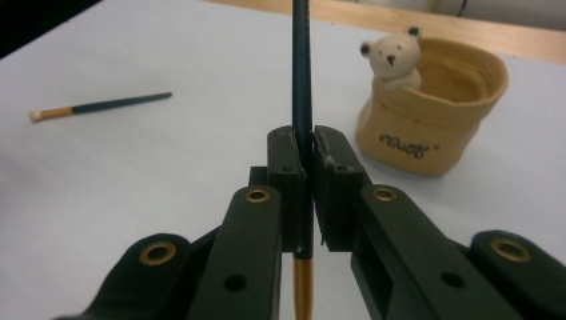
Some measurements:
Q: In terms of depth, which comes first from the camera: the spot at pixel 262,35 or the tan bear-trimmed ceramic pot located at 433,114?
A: The closer one is the tan bear-trimmed ceramic pot located at 433,114.
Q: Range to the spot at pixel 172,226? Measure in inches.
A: Maybe 8.8 inches.
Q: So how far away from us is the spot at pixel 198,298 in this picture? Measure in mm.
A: 46 millimetres, roughly.
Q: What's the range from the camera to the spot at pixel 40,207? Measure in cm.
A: Close to 24.6 centimetres.
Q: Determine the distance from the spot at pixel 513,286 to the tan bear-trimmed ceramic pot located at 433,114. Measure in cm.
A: Around 14.3 centimetres.
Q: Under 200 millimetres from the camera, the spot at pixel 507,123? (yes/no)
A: no
